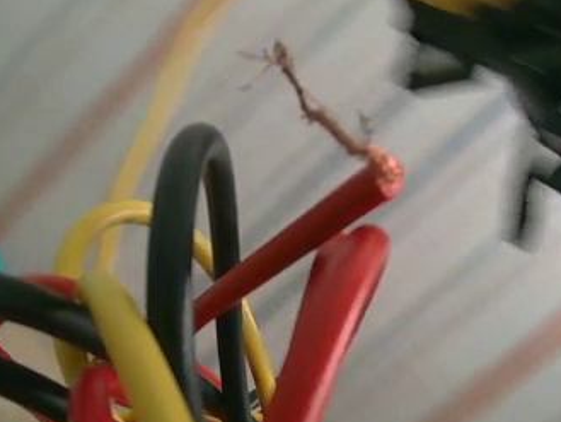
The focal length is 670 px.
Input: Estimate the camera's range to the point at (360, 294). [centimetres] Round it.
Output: 7
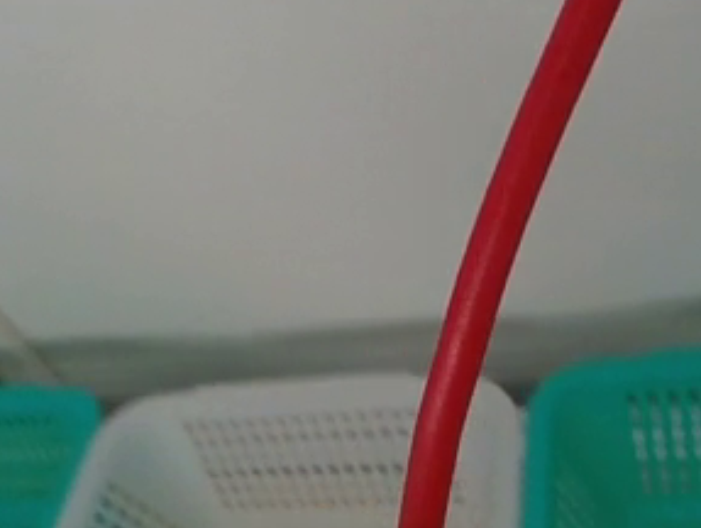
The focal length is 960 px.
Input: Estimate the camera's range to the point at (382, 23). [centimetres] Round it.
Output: 49
